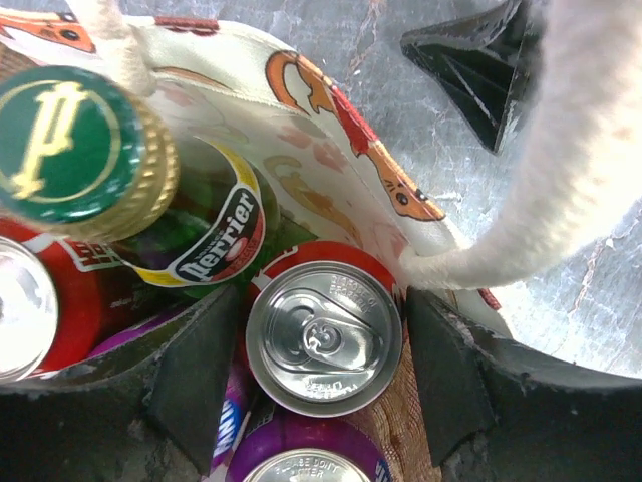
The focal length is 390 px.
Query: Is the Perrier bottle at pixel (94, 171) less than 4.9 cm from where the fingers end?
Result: No.
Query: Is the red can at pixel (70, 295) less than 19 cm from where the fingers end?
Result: Yes.
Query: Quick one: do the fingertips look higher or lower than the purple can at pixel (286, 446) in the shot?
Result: Higher.
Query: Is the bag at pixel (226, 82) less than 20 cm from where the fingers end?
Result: Yes.
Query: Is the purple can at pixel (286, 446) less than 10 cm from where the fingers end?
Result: Yes.
